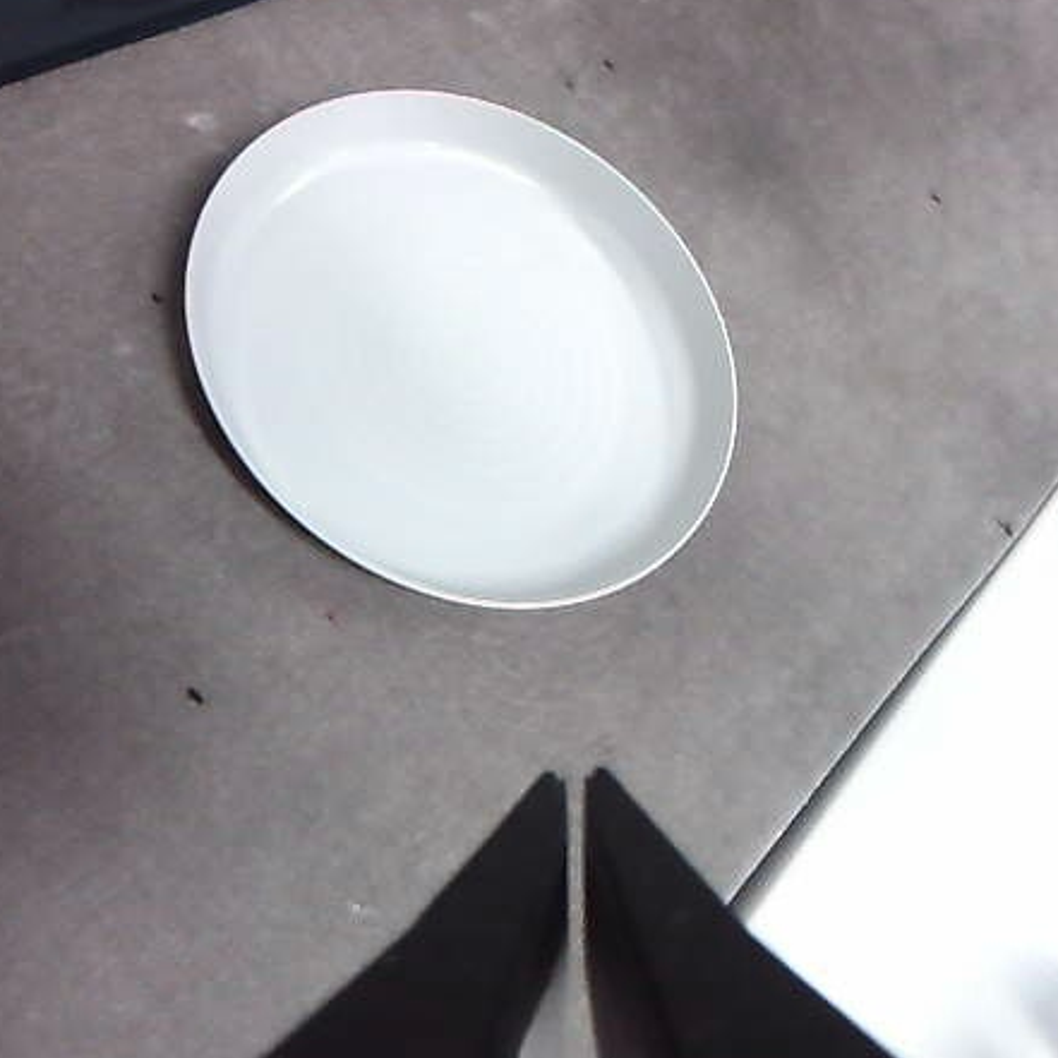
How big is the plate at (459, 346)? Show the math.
Physical size ≈ 18.6 cm
Opposite edges: (216, 186), (705, 512)
Size in pixels = √((705 - 216)² + (512 - 186)²) = 588 px
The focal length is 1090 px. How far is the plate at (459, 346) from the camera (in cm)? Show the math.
Distance = focal length × physical size / size in pixels = 1090 × 18.6 / 588 = 34.5 cm
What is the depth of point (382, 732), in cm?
31.4
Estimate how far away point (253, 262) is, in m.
0.34
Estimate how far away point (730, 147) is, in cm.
45.8
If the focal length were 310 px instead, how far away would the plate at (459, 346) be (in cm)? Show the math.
Distance = focal length × physical size / size in pixels = 310 × 18.6 / 588 = 9.8 cm
